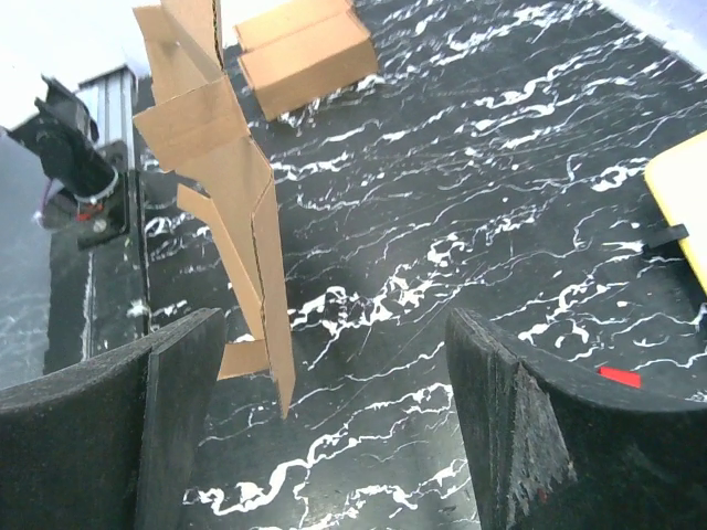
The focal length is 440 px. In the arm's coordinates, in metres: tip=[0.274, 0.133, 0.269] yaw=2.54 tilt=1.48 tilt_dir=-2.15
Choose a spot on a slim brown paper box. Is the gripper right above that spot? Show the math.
Slim brown paper box: at (194, 131)
Spot straight below the gripper: (400, 460)
Gap right in the picture ≈ -0.059 m
Gap up in the picture ≈ 0.087 m
Picture right, in the arm's axes = (cos(yaw), sin(yaw)) = (cos(2.54), sin(2.54)) = (-0.824, 0.566)
Picture up, in the arm's axes = (-sin(yaw), cos(yaw)) = (-0.566, -0.824)
Move = gap right · picture right + gap up · picture up = -0.059 · (-0.824, 0.566) + 0.087 · (-0.566, -0.824) = (-0.001, -0.105) m
New position = tip + move = (0.274, 0.133) + (-0.001, -0.105) = (0.273, 0.028) m
Distance to move = √((-0.001)² + (-0.105)²) = 0.105 m
Lined up (within 0.02 m)? 0.105 ≥ 0.02, so no
